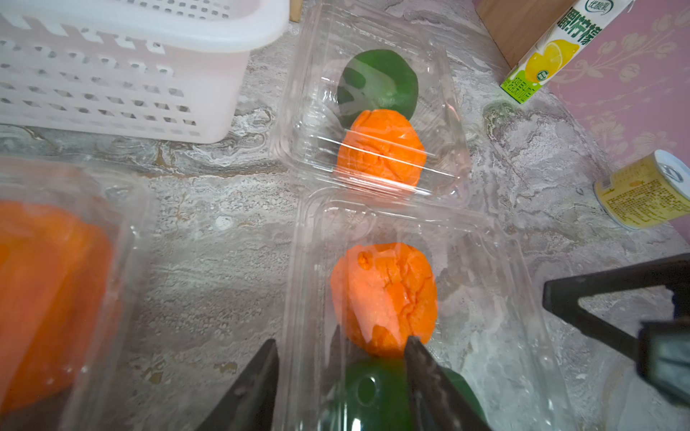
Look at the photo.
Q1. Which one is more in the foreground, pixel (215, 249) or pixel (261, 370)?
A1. Pixel (261, 370)

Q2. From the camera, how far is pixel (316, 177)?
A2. ~8.1 inches

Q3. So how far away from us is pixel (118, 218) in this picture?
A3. ~5.9 inches

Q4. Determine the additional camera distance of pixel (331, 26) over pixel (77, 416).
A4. ~8.0 inches

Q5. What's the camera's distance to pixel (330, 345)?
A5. ~6.1 inches

